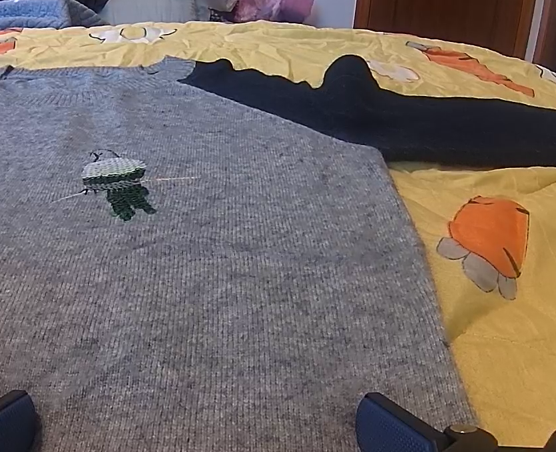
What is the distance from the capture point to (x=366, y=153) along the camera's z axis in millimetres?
267

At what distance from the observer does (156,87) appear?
0.358 m

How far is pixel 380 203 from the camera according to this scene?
8.83 inches

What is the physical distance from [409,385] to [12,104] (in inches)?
13.06

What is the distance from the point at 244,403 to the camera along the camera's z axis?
13.0cm

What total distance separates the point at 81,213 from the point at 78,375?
0.298ft

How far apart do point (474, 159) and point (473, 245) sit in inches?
3.69

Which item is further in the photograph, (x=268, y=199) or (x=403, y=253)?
(x=268, y=199)

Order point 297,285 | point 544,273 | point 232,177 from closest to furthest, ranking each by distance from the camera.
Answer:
1. point 297,285
2. point 544,273
3. point 232,177

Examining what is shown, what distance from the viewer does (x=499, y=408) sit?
0.139m

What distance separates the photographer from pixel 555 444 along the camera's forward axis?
7.7 centimetres

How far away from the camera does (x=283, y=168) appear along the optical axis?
0.252 meters

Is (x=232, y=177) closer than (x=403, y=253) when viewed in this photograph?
No

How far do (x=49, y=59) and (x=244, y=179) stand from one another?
0.987ft

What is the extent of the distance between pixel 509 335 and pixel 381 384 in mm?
62

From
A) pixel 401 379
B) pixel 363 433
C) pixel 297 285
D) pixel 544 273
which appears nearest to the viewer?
pixel 363 433

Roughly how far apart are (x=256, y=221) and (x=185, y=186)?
0.139 ft

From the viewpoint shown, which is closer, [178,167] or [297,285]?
[297,285]

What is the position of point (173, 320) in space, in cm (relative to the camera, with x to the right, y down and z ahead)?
(-3.3, 3.0, 15.4)

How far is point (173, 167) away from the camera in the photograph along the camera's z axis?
0.243 meters

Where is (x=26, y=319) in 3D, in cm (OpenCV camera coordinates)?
(-8.2, 2.9, 14.5)

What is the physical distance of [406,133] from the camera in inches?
11.59

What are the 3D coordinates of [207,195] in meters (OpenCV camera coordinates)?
(-0.032, -0.014, 0.222)
